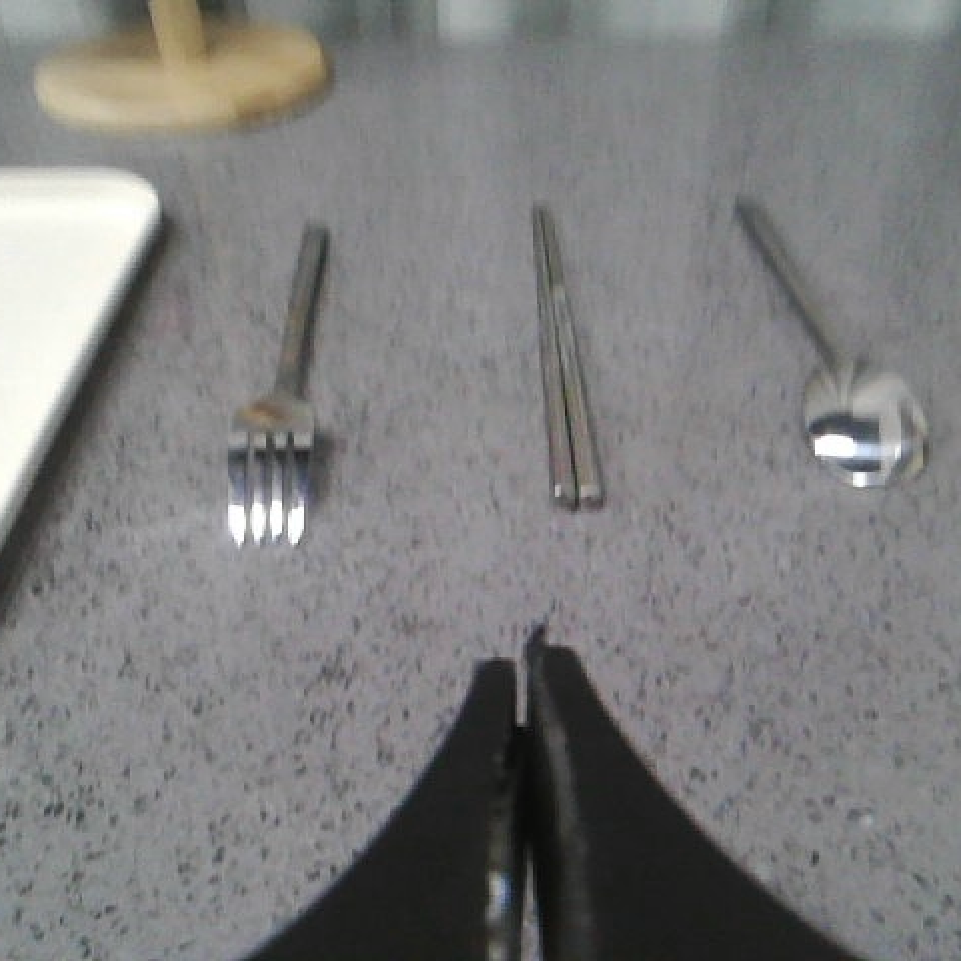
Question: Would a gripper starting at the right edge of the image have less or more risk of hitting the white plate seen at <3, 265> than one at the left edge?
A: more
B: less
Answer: B

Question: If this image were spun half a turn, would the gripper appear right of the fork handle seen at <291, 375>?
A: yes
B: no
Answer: B

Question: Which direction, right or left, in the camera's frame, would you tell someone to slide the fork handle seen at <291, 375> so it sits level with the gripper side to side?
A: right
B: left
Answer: A

